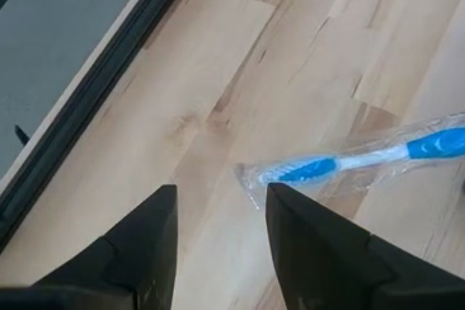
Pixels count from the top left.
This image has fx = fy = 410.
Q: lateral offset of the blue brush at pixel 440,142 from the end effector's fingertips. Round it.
right by 4 in
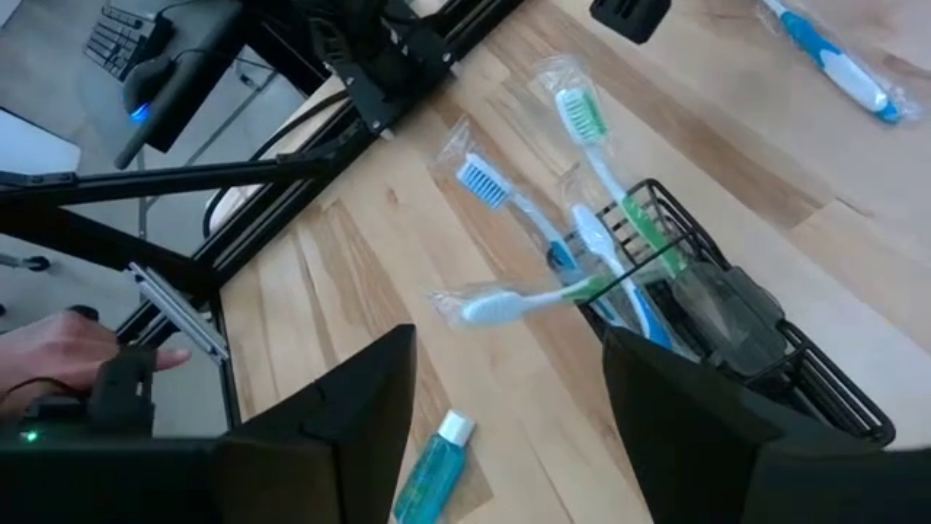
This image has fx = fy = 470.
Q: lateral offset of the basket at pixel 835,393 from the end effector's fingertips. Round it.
right by 6 in
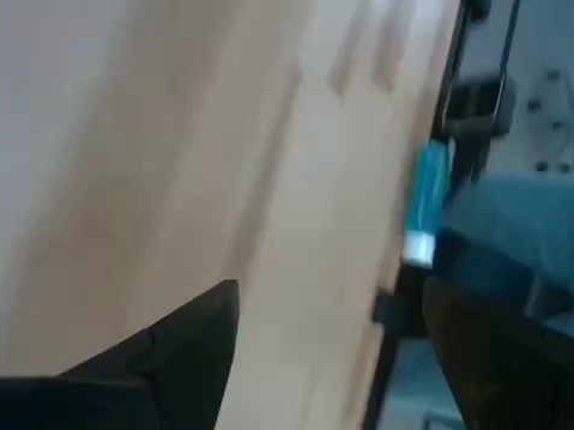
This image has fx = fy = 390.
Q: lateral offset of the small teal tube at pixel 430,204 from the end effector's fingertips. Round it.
right by 4 in
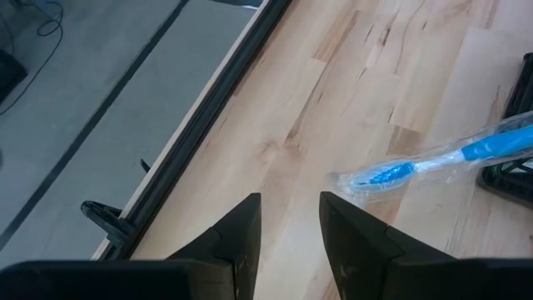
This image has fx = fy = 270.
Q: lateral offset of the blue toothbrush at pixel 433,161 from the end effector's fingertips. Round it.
right by 3 in
